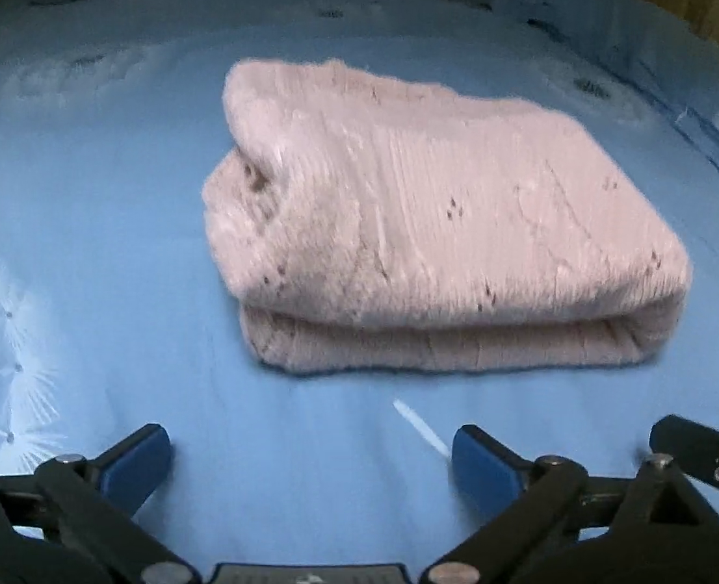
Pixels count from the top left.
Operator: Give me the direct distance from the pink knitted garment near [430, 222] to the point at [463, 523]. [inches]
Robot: About 4 in
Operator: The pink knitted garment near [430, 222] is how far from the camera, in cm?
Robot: About 19 cm
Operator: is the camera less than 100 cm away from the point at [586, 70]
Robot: Yes
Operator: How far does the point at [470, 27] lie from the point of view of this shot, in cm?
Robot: About 67 cm
